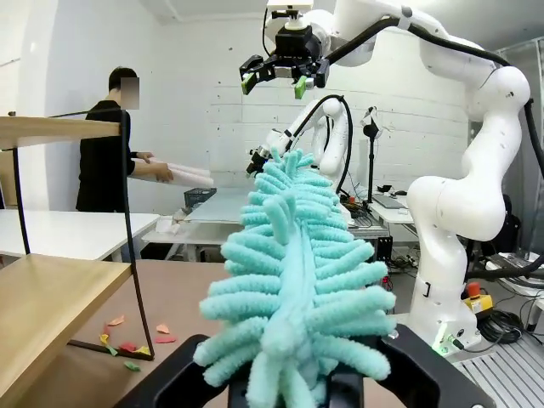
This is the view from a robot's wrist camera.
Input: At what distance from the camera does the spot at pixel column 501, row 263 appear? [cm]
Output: 81.9 cm
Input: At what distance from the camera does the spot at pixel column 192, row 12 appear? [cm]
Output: 273.9 cm
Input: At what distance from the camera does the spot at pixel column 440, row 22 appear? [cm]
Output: 243.5 cm
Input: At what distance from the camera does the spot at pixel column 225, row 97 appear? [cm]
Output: 306.3 cm
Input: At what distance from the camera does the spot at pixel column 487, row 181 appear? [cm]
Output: 47.3 cm
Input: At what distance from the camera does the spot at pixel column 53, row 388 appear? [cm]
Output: 30.1 cm
